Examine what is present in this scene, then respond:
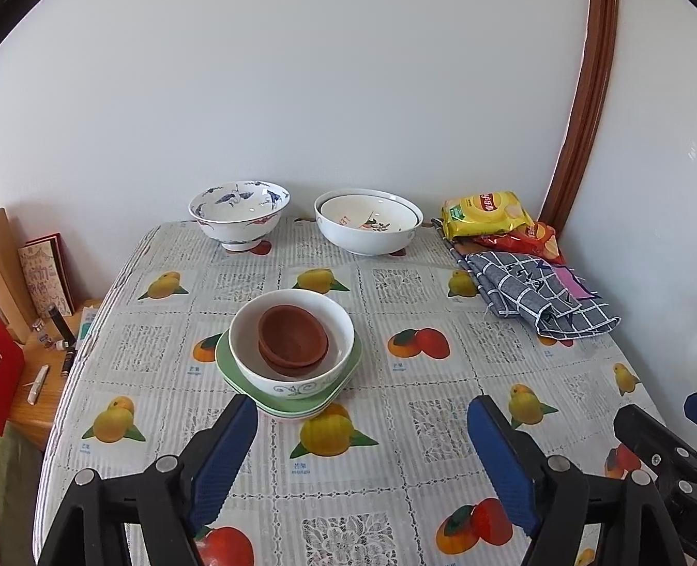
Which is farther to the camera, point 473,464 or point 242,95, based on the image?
point 242,95

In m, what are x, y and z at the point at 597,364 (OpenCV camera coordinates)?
(0.414, 0.124, 0.396)

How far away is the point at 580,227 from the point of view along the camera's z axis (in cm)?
65.6

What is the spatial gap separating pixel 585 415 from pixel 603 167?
605 mm

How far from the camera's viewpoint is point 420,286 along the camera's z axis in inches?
19.90

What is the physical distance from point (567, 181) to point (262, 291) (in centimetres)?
77.9

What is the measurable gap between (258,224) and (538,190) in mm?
701

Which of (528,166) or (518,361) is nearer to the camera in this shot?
(518,361)

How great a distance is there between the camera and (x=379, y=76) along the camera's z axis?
20.86 inches

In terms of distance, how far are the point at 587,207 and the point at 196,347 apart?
884 mm

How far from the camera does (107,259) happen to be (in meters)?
0.628

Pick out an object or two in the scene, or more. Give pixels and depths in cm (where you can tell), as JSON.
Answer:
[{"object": "white bowl", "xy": [292, 374]}, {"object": "folded grey checked cloth", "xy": [532, 287]}, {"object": "side table", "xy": [42, 364]}, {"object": "fruit-print tablecloth", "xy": [367, 472], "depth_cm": 26.1}, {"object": "blue-patterned bowl", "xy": [238, 213]}]

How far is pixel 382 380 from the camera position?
353mm

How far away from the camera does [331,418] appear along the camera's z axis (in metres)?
0.309

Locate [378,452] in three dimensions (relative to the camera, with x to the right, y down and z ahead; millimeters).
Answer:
(29, 166, 280)

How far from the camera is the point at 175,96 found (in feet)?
1.569

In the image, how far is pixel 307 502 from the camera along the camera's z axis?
0.762 feet

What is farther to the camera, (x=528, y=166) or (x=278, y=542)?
(x=528, y=166)
